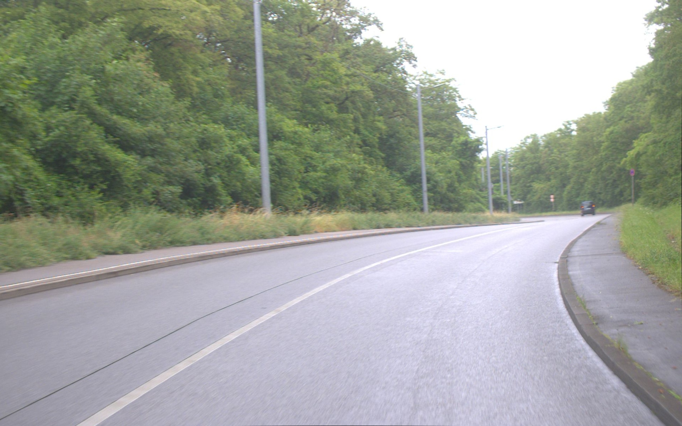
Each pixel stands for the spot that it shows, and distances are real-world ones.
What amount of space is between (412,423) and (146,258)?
17.9m

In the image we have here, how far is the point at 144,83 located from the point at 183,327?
2732 centimetres

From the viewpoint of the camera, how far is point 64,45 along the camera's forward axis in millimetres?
37029

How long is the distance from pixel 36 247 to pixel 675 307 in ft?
44.5

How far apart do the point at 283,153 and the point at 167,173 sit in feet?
57.6

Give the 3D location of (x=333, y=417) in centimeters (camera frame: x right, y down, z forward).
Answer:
(-4, 142, 835)

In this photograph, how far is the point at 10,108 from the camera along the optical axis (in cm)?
2751

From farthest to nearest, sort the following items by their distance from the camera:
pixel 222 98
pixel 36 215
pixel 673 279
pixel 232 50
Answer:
1. pixel 232 50
2. pixel 222 98
3. pixel 36 215
4. pixel 673 279

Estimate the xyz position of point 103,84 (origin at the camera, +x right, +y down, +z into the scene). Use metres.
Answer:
(-6.50, -3.41, 33.65)

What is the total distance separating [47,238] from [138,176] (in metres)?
7.03

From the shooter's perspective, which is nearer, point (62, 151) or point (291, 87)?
point (62, 151)

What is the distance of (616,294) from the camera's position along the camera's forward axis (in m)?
16.7

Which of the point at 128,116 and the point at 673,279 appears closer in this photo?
the point at 673,279

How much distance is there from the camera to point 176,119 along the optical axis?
131 ft

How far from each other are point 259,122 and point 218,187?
25.0ft

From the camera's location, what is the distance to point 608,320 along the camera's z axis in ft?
45.3

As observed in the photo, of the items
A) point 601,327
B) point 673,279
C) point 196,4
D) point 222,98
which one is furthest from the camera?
point 222,98

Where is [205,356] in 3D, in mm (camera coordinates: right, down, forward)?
(-1232, 1357, 11244)

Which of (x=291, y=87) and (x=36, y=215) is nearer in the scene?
(x=36, y=215)

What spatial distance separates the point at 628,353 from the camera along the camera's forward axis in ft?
36.0

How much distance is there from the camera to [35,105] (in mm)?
27220

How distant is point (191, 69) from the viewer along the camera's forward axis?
4932 centimetres

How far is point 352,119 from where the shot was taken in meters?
74.5
